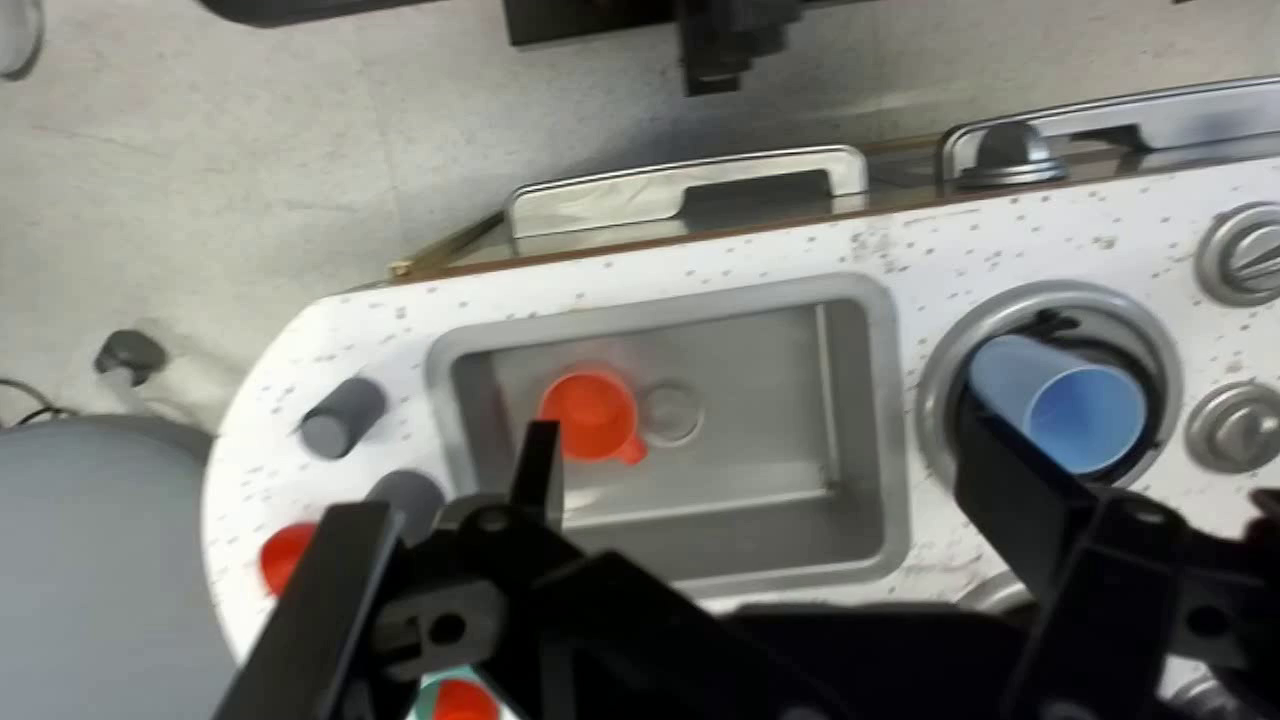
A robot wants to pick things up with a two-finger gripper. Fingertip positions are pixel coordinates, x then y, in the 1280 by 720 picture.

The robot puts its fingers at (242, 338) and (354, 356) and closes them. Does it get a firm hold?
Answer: No

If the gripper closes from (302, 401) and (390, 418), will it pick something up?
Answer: Yes

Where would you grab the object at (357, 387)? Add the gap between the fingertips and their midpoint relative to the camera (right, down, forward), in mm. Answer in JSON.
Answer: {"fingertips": [[314, 381], [380, 450]], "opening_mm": 49, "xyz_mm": [-151, 29, 382]}

